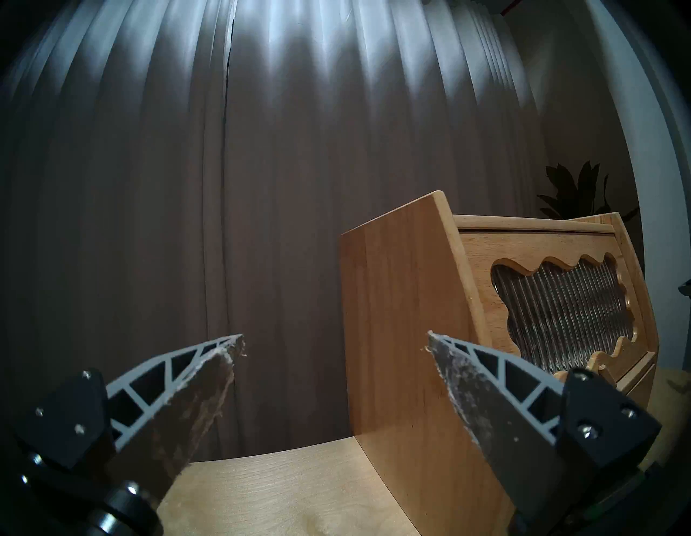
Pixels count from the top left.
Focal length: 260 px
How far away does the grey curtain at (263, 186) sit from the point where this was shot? Approximately 99.2 cm.
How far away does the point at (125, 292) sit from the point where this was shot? Approximately 81.4 cm.
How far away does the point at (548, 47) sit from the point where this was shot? Approximately 135.7 cm.
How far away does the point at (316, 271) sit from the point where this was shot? Approximately 100.8 cm.
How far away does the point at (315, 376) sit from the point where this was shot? Approximately 95.6 cm.
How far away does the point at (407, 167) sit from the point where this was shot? Approximately 117.8 cm.
